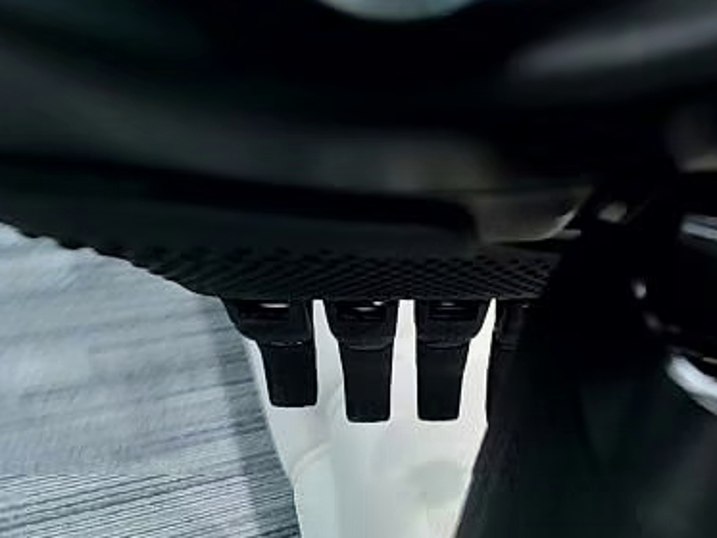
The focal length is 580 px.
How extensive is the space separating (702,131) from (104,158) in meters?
0.056

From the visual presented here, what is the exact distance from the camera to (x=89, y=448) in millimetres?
718

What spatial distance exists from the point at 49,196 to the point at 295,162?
27 millimetres

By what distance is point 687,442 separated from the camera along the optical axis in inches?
2.05

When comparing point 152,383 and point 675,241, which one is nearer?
point 675,241

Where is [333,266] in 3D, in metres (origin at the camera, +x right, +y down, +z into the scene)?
(-0.003, 0.000, 0.081)

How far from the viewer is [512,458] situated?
7.2 centimetres

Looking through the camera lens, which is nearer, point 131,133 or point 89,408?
point 131,133

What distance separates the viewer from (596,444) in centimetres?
5.8

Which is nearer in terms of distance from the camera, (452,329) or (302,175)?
(302,175)

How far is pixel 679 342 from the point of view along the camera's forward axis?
0.058 meters

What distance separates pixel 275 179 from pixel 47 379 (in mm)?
800

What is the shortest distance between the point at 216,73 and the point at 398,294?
44 mm

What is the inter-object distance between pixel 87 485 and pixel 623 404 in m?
0.767

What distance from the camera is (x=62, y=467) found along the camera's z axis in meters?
0.706

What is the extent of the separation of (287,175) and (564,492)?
46mm

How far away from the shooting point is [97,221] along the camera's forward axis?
70mm

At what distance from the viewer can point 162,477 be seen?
708 millimetres

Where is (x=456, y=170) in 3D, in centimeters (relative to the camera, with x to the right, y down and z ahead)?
(1.0, -1.0, 5.8)

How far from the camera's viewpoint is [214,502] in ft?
2.312

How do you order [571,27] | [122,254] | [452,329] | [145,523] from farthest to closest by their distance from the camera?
[145,523], [452,329], [122,254], [571,27]

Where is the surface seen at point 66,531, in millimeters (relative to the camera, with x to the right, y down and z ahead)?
(-333, 301, 669)

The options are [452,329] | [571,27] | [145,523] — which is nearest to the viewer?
[571,27]
